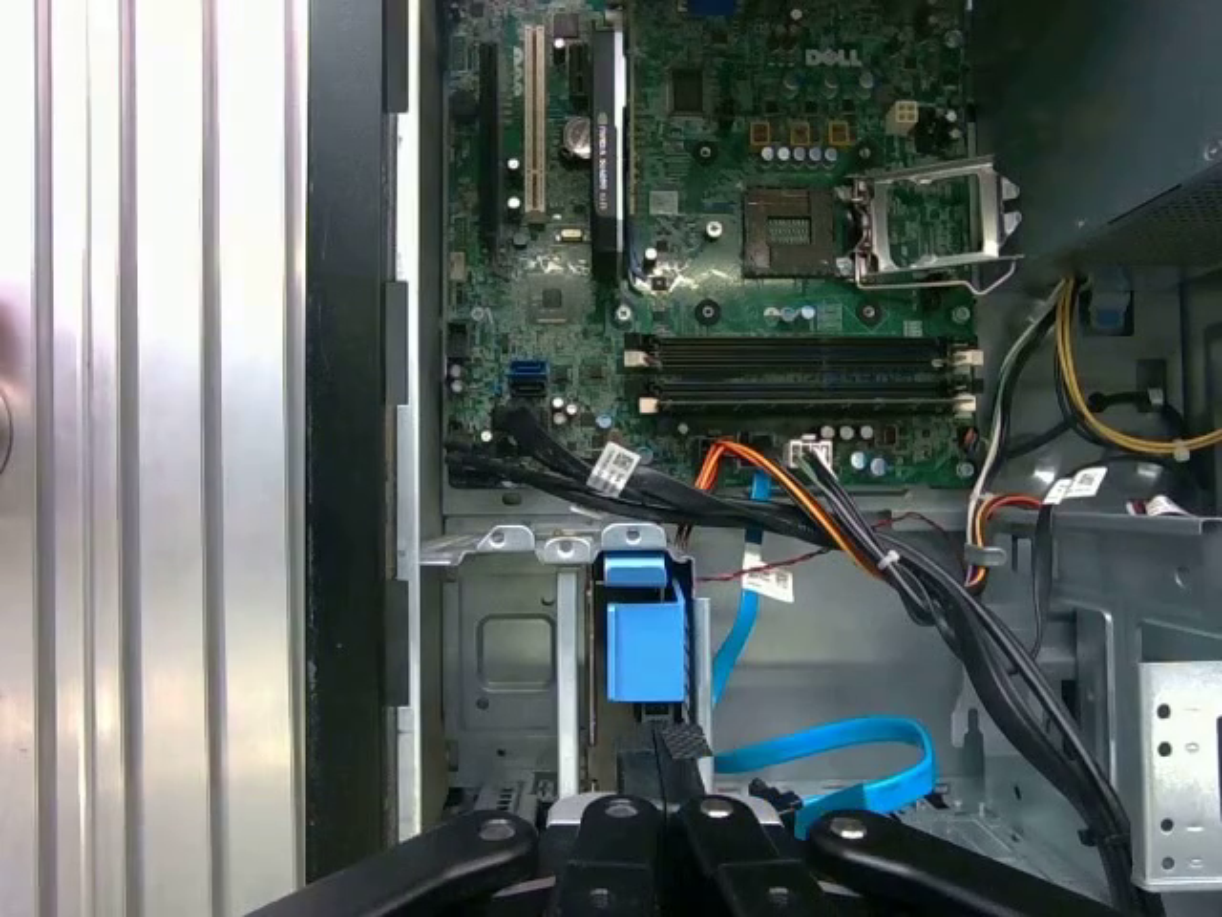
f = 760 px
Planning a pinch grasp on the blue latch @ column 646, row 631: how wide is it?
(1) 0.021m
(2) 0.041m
1
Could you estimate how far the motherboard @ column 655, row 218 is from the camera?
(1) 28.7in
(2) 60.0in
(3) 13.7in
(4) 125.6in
3
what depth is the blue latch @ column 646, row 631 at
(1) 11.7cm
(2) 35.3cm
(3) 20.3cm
3
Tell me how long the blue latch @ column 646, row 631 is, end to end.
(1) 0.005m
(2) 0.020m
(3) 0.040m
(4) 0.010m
3
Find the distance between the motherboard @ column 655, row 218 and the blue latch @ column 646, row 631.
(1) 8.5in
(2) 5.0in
1
